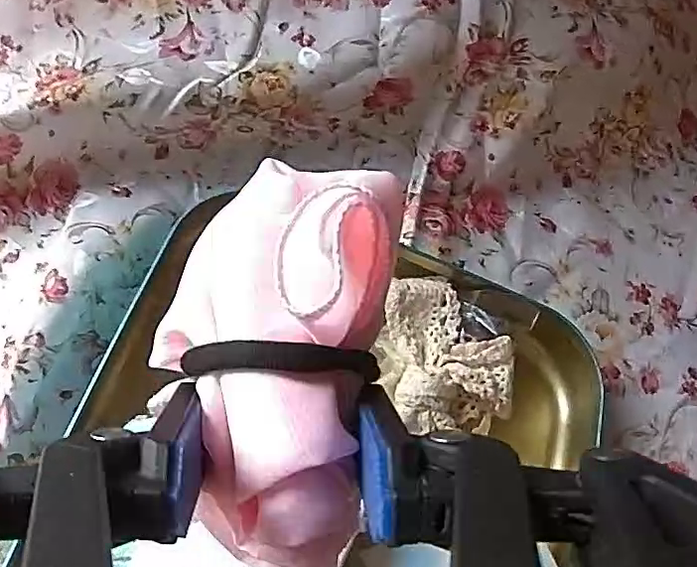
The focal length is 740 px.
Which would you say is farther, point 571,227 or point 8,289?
point 571,227

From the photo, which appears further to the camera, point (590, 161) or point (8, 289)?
point (590, 161)

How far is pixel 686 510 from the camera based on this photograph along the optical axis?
85 mm

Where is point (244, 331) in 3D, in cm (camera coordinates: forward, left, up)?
(13.2, 1.8, -0.9)

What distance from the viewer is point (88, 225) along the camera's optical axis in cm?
29.2

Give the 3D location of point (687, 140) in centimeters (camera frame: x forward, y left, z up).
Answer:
(40.3, -20.3, 8.1)

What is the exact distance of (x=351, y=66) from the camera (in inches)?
12.56

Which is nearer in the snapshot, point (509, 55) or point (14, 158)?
point (14, 158)

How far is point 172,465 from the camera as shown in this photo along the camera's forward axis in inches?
4.18

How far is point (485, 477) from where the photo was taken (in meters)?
0.092

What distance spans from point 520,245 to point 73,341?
209mm

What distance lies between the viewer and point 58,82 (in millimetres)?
297

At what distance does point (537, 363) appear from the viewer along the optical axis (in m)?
0.323

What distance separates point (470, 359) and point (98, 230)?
158mm

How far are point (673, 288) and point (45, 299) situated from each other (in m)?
0.297

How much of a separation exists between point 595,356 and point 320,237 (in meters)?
0.211

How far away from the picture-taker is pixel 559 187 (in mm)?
371

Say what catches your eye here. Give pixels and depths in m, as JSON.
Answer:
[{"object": "rolled pink cloth", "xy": [286, 318], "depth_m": 0.132}, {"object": "open gold tin", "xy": [559, 377], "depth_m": 0.319}]
